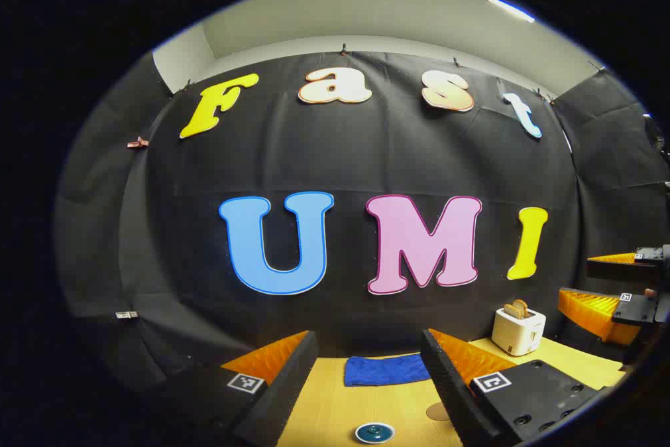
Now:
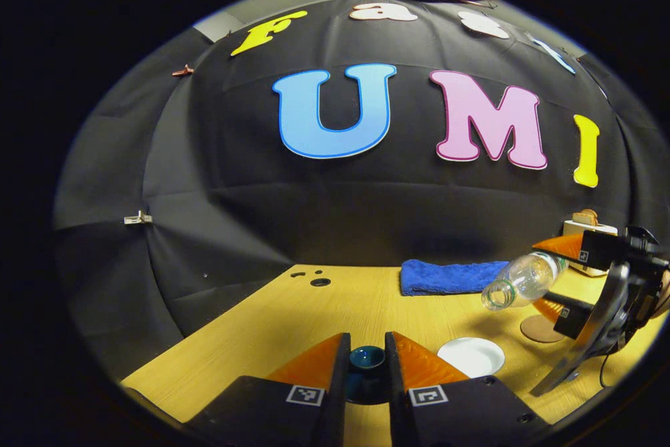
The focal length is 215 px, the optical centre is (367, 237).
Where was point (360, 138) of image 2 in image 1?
[301, 280]
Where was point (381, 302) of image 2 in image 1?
[328, 392]
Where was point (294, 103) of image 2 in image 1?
[241, 235]
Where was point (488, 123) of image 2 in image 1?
[419, 253]
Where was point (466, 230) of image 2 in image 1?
[395, 337]
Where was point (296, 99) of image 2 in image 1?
[242, 233]
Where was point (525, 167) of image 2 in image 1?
[453, 285]
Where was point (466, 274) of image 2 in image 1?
[398, 367]
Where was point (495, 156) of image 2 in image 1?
[423, 283]
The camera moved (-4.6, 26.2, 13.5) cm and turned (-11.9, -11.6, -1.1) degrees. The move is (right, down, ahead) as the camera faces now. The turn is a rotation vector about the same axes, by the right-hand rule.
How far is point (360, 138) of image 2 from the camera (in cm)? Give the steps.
Same point in image 1: (301, 280)
Lens distortion: too large to triangulate
Depth by eye: about 45.1 cm
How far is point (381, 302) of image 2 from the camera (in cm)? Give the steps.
Same point in image 1: (328, 392)
Lens distortion: too large to triangulate
Depth by eye: about 43.0 cm
